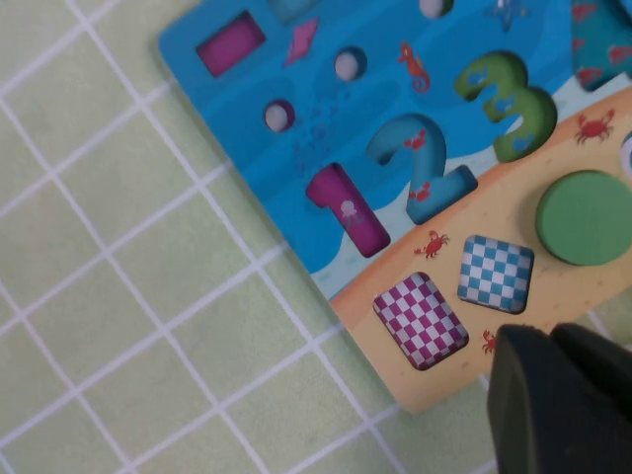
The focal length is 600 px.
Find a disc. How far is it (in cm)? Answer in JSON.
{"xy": [588, 218], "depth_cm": 21.8}
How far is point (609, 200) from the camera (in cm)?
21.7
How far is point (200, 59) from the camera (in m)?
0.239
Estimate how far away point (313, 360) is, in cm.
24.5
